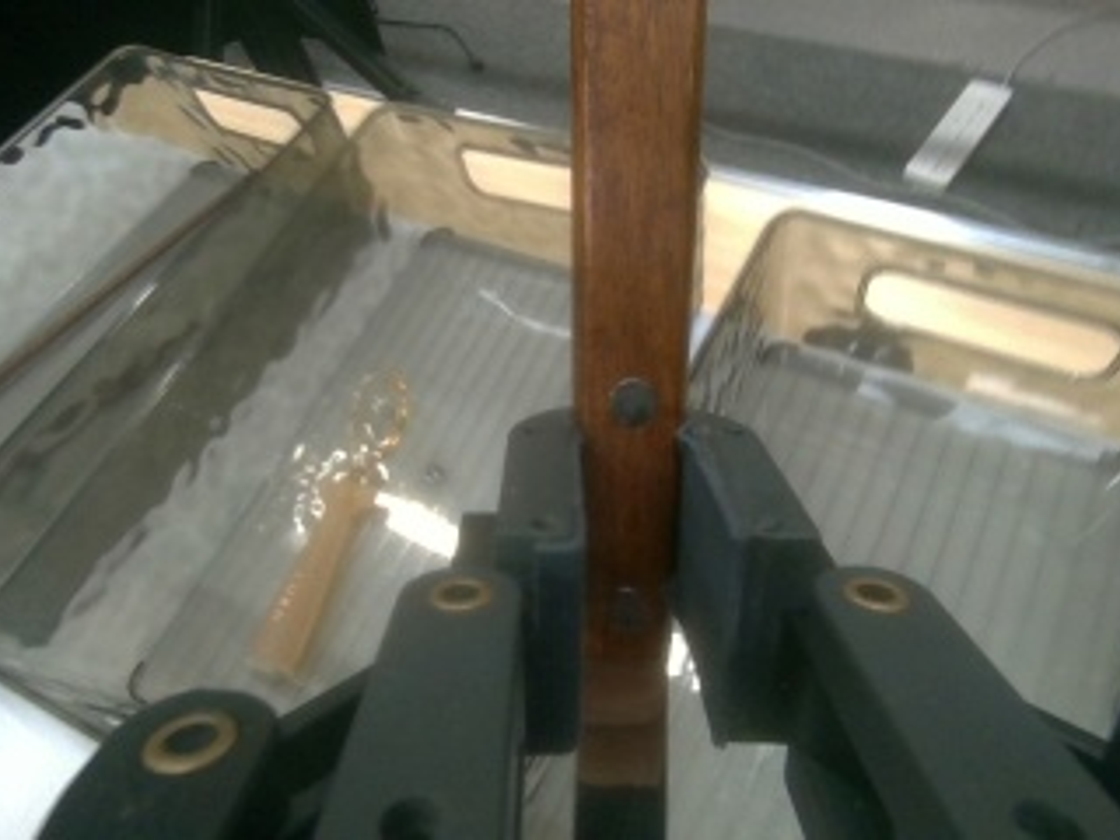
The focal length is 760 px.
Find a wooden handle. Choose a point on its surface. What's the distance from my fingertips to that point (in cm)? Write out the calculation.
Where the fingertips would meet: pixel (618, 478), depth: about 11.2 cm
Wooden handle: pixel (288, 628), depth: about 29.3 cm
Forward = object depth - fingertip depth = 29.3 - 11.2 = 18.1 cm
Right of the fingertips: about -11.3 cm
Down from the fingertips: about 7.1 cm
Distance = sqrt(forward^2 + right^2 + down^2) = sqrt(18.1^2 + (-11.3)^2 + 7.1^2) = 22.5 cm
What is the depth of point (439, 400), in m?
0.341
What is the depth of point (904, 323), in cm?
28.7
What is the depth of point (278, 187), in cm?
33.2
